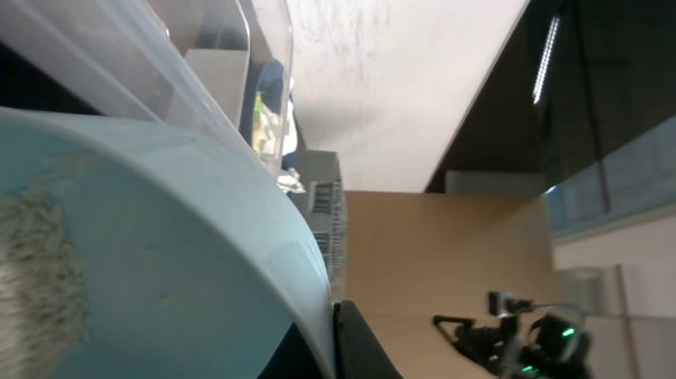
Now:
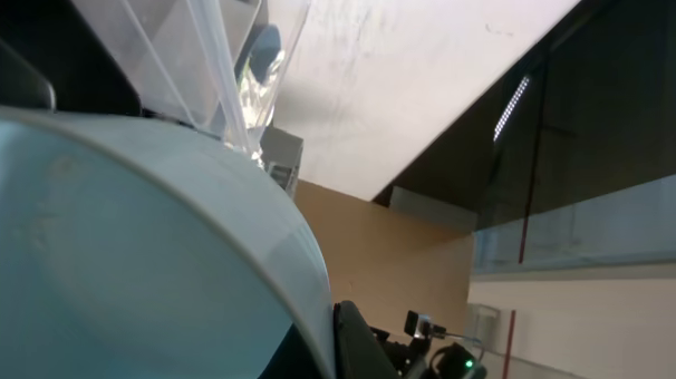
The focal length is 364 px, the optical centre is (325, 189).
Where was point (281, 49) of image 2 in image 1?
[287, 77]
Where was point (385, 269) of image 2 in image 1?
[457, 255]
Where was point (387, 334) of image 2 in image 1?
[472, 320]
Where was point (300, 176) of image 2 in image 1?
[346, 188]
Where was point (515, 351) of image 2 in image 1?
[634, 309]
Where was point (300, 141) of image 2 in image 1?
[333, 154]
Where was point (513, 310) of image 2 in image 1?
[617, 265]
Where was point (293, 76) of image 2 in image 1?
[310, 96]
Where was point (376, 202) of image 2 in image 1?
[430, 191]
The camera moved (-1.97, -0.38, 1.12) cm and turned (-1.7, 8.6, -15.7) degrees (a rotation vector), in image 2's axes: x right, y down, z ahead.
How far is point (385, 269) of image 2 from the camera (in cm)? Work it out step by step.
Same point in image 1: (457, 255)
Lens distortion: small
With the camera's turn undone = (457, 255) rotated by (1.7, -8.6, 15.7) degrees = (378, 266)
Disparity in x = 378 - 385 = -7 px, too small to triangulate
Estimated depth ≈ 123.3 cm
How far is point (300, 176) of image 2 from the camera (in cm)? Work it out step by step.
Same point in image 1: (346, 188)
Lens distortion: small
With the camera's turn undone = (346, 188) rotated by (1.7, -8.6, 15.7) degrees = (293, 176)
Disparity in x = 293 - 300 = -7 px, too small to triangulate
Estimated depth ≈ 124.7 cm
